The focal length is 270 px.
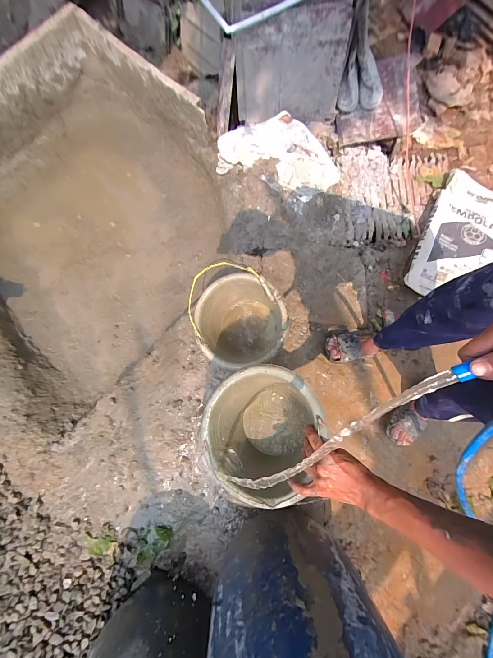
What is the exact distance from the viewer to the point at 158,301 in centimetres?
126.5

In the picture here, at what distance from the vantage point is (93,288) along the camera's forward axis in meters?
1.293

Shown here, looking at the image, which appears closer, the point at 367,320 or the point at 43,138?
the point at 367,320

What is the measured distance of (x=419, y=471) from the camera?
103.4cm

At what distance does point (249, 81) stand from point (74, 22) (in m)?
0.902

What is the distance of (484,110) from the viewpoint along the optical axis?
162.3cm

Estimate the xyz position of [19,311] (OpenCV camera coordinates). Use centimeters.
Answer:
(-104.6, -8.0, 124.7)

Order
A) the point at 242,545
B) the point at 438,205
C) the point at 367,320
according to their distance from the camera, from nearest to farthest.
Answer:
1. the point at 242,545
2. the point at 367,320
3. the point at 438,205

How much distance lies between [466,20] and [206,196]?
1.926 m

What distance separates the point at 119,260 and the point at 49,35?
38.38 inches

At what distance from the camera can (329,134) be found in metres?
1.156

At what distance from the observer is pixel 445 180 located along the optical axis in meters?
1.184

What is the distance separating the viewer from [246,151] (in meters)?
1.128

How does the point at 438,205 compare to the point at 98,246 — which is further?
the point at 98,246

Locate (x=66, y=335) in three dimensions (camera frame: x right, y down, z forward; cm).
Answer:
(-81.4, 3.2, 122.8)

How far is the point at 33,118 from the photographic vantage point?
1.338 meters

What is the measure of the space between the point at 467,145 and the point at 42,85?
2.231 metres

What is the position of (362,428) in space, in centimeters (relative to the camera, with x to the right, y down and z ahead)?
(41.8, 35.5, 97.3)

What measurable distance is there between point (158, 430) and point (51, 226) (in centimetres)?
115.6

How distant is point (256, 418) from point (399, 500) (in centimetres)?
35.3

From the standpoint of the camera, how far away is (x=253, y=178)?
109.9cm

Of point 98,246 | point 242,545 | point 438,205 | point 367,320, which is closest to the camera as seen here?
point 242,545
